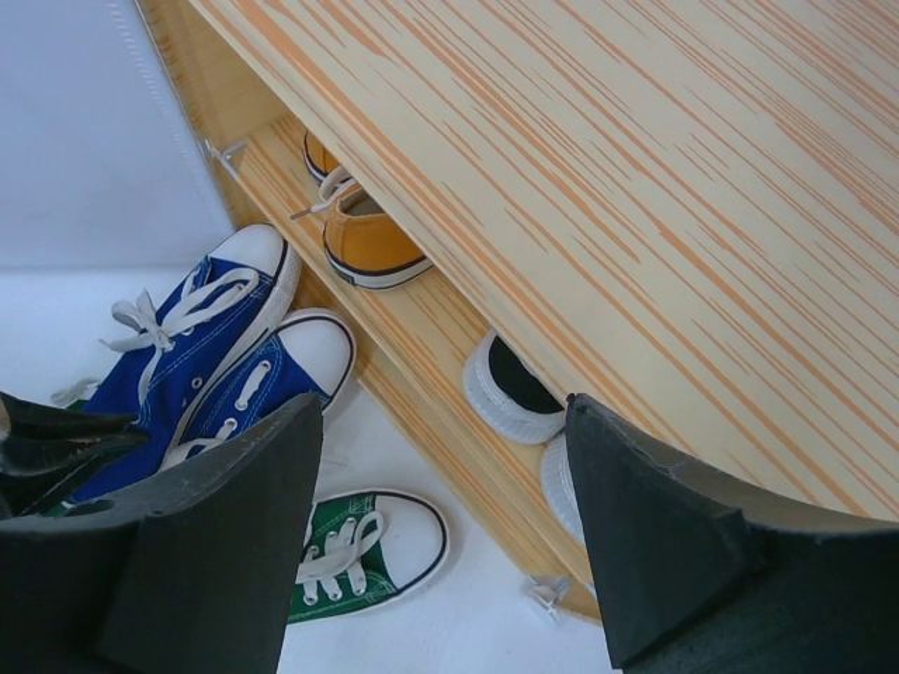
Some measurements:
axial distance tip to the green shoe (centimeters):
6.0
finger-to-white ribbed sole at pixel 526,427 gap (centimeters):
18.3
the green shoe horizontal side vs hand:
left
